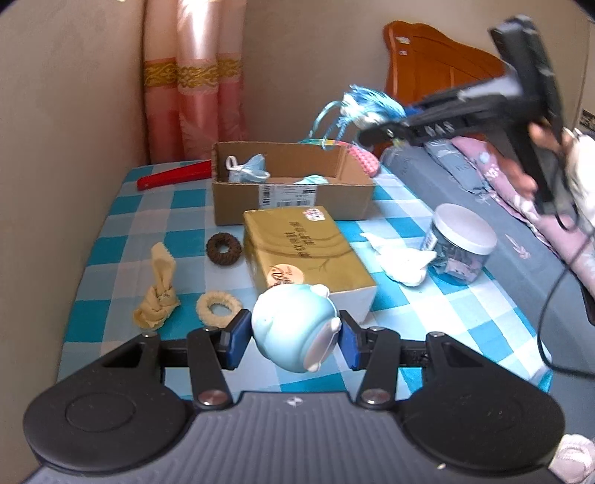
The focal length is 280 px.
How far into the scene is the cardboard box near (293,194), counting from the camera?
Around 355 mm.
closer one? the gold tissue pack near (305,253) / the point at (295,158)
The gold tissue pack near (305,253) sits closer.
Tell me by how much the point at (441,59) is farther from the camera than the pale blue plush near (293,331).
The point at (441,59) sits 844 mm further back.
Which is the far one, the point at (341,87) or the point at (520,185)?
The point at (341,87) is further.
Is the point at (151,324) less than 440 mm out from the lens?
Yes
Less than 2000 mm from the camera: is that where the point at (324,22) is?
Yes
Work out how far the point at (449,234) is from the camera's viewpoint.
It's about 302 mm away.
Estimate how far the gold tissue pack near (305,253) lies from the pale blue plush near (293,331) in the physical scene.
Somewhere around 132 mm.
